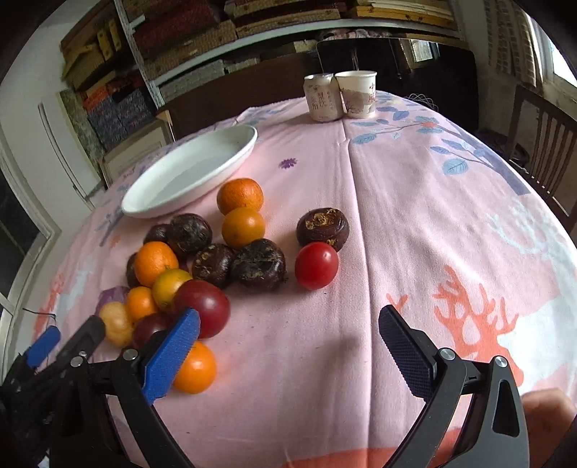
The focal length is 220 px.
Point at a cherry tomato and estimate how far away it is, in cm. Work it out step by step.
Position in the image: (317, 259)
Edge pixels: (305, 287), (327, 244)
Span in pixels = √((327 - 305)² + (287 - 244)²) = 48 px
True span ≈ 3.1 cm
Distance from the camera = focal length × true span / span in pixels = 220 × 3.1 / 48 = 14.2 cm
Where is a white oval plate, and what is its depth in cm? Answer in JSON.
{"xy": [195, 168], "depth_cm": 36.4}
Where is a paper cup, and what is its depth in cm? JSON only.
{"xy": [357, 86], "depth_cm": 28.6}
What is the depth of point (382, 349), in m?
0.111
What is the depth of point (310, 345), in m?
0.124
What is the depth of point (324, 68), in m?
0.797
